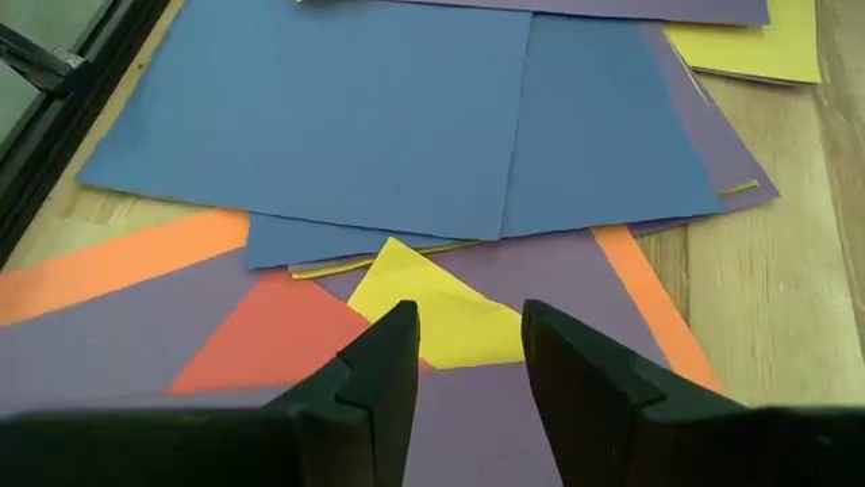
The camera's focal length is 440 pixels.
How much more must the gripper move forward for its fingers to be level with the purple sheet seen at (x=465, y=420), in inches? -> 2.0 inches
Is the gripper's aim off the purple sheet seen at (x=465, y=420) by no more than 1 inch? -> no
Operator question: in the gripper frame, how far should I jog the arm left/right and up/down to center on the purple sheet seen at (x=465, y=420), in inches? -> right: 0.1 inches / down: 2.9 inches
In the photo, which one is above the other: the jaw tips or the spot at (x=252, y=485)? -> the jaw tips
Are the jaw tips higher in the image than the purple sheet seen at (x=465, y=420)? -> yes
